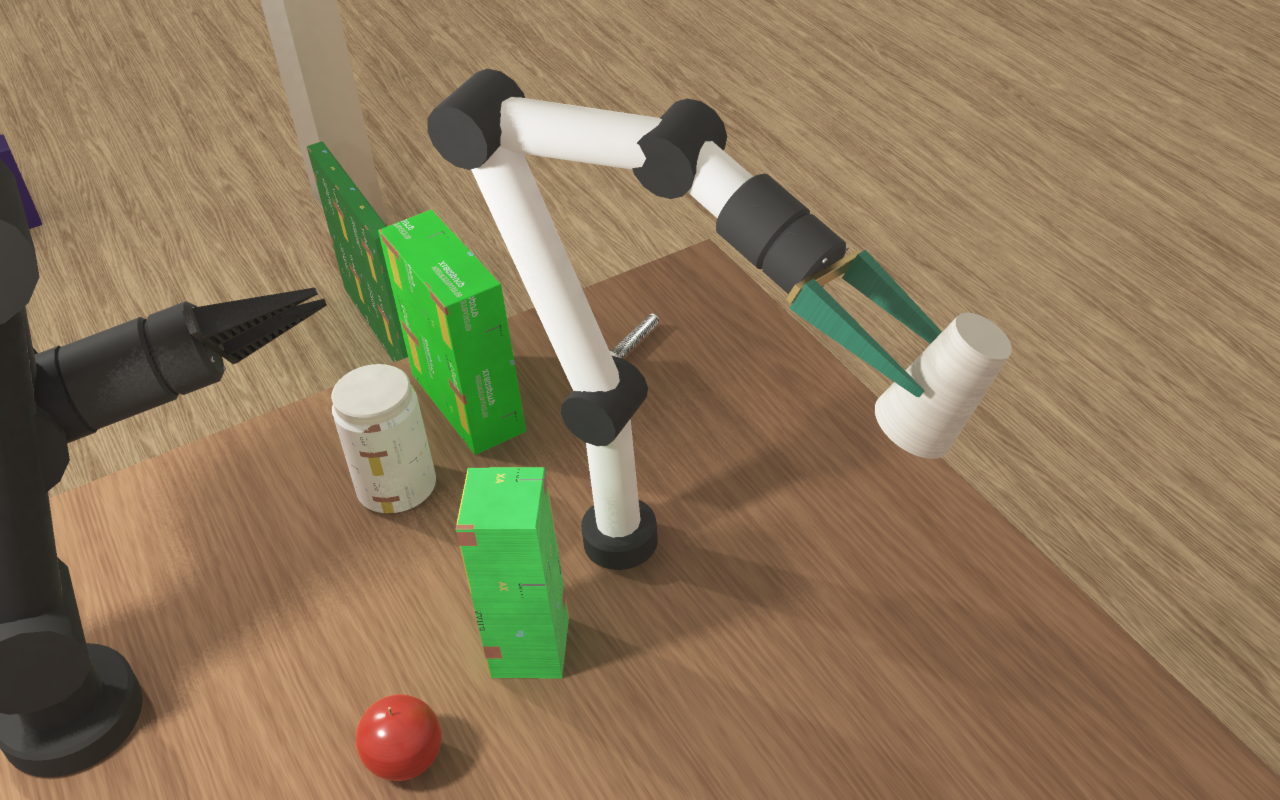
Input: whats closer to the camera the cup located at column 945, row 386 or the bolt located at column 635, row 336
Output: the cup
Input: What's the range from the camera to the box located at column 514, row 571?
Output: 1.19 m
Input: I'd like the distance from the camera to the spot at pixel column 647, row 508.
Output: 1.40 m
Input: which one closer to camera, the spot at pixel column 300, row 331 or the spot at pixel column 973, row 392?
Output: the spot at pixel column 973, row 392
